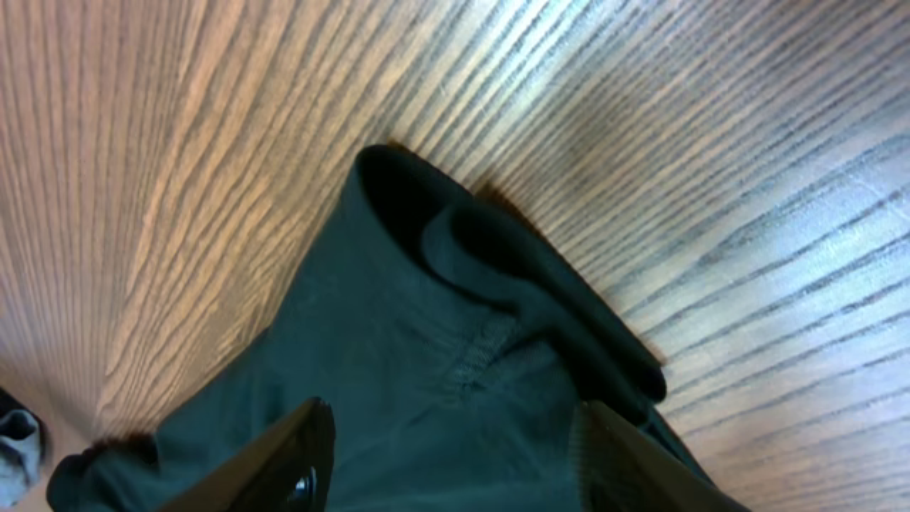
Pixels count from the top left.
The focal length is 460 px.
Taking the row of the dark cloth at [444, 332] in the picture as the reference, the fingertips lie below it.
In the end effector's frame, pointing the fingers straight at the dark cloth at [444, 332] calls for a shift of 0.3 centimeters left and 2.8 centimeters down.
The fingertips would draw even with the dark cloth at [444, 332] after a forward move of 7.5 centimeters.
